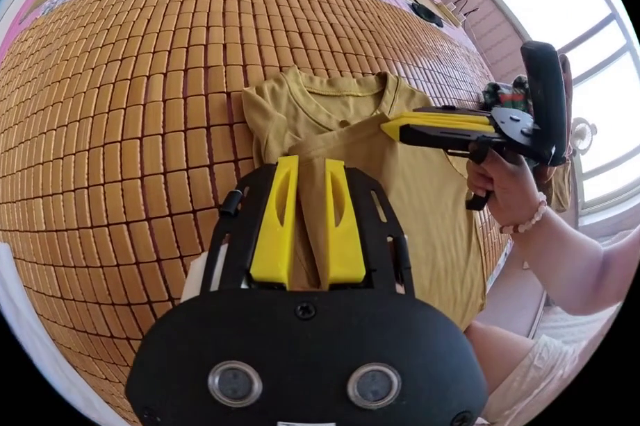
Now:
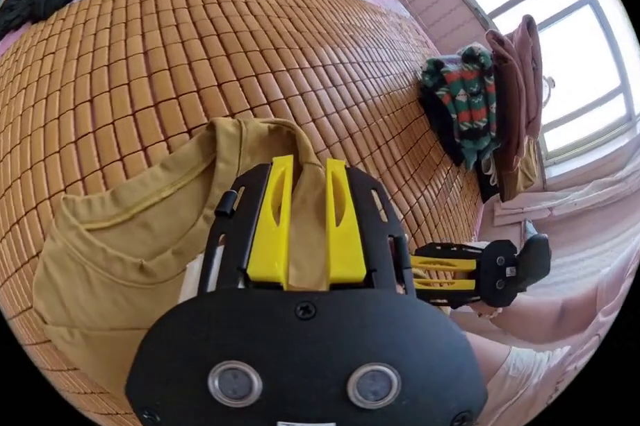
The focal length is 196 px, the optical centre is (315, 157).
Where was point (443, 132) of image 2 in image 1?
hidden
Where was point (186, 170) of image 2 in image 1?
[364, 93]
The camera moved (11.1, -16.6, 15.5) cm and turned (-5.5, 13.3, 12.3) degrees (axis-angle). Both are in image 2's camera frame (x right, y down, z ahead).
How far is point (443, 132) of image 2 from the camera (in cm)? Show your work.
In image 1: hidden, so can't triangulate
Depth by eye ~ 48.3 cm
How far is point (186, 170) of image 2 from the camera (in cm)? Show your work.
In image 1: (364, 93)
Lens distortion: too large to triangulate
Depth by eye ~ 17.2 cm
